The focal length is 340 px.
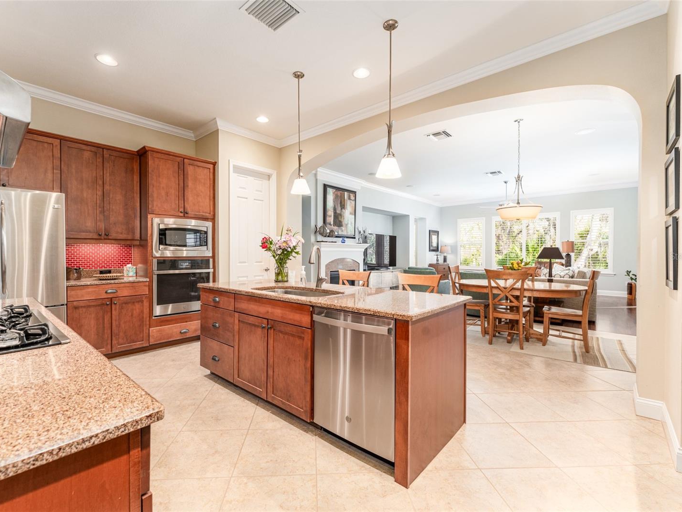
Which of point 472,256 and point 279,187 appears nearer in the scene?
point 279,187

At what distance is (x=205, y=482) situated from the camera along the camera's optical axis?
170 cm

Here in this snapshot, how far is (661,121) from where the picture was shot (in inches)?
91.3

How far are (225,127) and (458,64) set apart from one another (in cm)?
287

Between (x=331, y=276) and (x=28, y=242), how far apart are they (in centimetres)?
494

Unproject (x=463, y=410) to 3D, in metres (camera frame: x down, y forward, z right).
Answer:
(1.05, 2.32, 0.83)

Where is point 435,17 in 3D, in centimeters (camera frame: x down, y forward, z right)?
(-171, 244, 67)

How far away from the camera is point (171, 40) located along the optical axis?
2659 millimetres

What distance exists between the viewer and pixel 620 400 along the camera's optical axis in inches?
107

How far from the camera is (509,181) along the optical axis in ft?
26.1

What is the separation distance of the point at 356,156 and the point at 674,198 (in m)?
4.49

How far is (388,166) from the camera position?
95.5 inches

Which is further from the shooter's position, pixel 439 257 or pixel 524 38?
pixel 439 257

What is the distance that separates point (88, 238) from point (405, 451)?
3.83 metres

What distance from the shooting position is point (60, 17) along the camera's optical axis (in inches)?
92.9

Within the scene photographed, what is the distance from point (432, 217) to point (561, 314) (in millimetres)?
7085

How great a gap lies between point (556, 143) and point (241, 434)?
5889 mm

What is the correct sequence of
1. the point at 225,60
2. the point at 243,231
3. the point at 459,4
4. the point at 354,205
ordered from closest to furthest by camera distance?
the point at 459,4 → the point at 225,60 → the point at 243,231 → the point at 354,205

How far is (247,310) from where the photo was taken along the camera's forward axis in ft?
8.43

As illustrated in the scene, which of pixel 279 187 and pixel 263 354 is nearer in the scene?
pixel 263 354

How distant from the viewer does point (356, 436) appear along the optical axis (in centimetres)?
191

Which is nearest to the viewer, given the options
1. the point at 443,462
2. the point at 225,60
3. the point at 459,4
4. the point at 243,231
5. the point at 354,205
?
the point at 443,462

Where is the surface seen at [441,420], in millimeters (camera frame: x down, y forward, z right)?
(966, 2007, 587)
